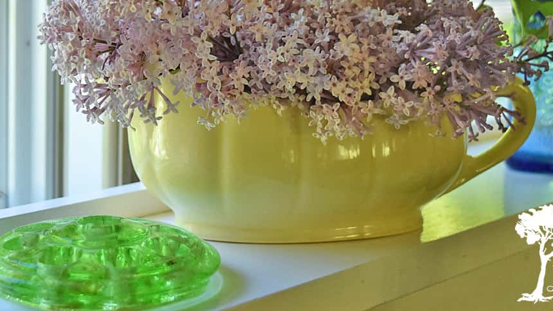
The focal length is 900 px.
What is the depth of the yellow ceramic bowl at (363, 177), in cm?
73.7
